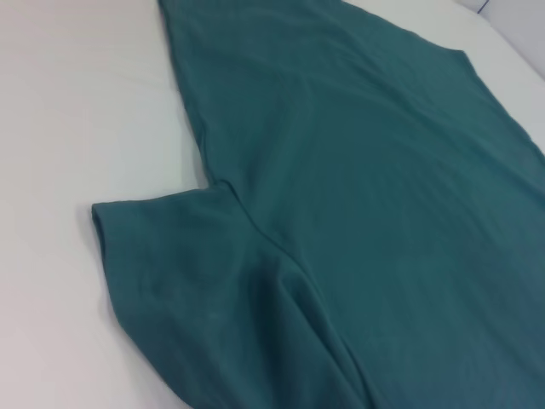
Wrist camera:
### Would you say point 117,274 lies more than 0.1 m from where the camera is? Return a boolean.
True

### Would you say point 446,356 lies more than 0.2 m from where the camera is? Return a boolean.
True

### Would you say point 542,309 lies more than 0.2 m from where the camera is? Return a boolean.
True

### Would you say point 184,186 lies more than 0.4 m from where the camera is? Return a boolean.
False

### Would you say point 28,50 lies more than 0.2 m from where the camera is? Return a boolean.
True

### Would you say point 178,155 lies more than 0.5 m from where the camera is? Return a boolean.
False

